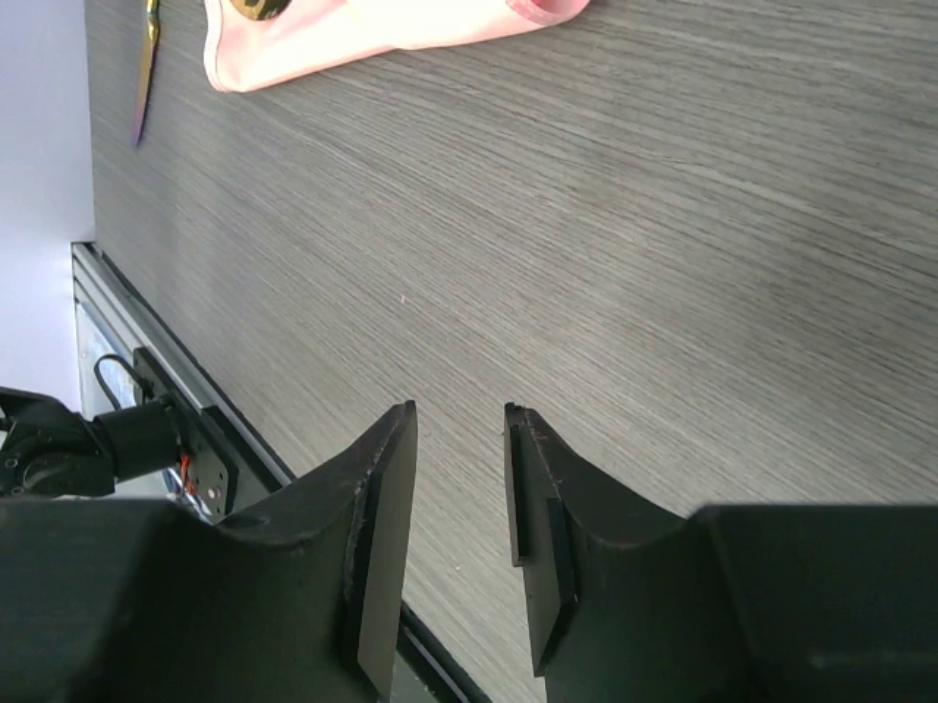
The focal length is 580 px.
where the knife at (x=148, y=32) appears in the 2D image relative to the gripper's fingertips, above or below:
above
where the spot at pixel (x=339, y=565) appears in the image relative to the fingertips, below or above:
below
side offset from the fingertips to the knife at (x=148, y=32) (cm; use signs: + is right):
-23.9
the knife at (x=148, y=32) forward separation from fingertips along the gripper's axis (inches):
14.5
